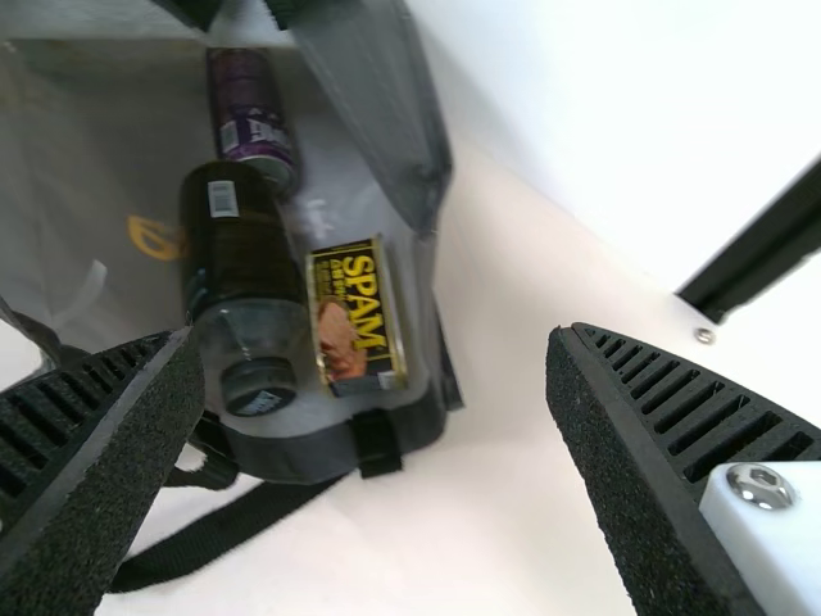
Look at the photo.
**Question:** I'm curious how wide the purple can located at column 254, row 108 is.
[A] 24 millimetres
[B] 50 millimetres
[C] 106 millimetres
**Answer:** [B]

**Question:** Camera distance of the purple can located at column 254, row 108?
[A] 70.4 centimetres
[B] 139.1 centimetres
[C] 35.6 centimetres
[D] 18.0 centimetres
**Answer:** [C]

